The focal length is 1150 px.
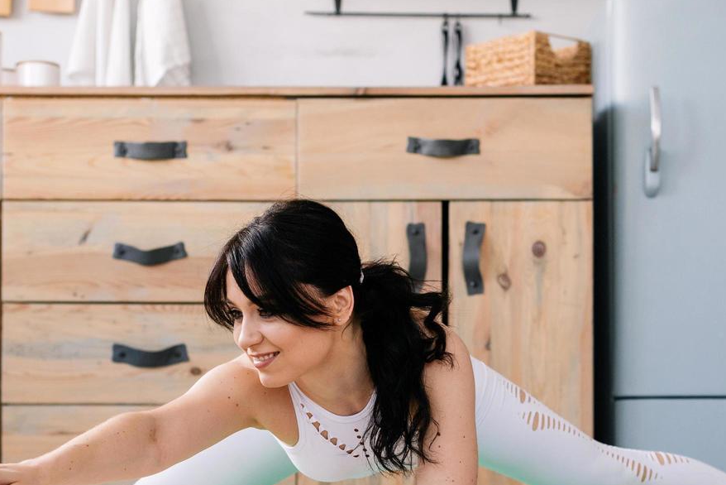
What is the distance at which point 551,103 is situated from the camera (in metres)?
2.87

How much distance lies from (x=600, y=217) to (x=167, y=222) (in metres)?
1.12

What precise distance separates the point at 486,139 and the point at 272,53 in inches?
34.8

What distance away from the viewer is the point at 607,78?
3000mm

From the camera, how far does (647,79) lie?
9.61 feet

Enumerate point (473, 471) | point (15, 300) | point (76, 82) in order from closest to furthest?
1. point (473, 471)
2. point (15, 300)
3. point (76, 82)

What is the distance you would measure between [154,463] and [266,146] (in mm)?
1375

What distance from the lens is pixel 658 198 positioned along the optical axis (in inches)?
114

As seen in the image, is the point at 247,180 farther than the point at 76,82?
No

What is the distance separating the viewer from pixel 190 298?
2.79 meters

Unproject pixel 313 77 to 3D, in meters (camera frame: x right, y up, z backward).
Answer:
(-0.15, 0.49, -3.45)

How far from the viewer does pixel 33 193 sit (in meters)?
2.80

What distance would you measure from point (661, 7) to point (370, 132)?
2.63 ft

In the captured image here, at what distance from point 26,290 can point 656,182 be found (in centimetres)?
157

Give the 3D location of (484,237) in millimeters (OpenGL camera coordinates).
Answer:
(298, 11, -2843)

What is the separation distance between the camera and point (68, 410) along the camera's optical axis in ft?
9.02

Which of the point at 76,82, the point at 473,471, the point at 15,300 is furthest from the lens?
the point at 76,82

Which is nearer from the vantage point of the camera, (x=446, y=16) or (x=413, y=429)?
(x=413, y=429)

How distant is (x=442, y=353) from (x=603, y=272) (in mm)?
1453

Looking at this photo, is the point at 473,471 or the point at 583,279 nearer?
the point at 473,471

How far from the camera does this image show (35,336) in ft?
9.07

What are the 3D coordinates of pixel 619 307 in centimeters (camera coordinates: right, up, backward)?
(64, -16, -289)

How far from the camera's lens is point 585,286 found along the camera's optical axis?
284 centimetres
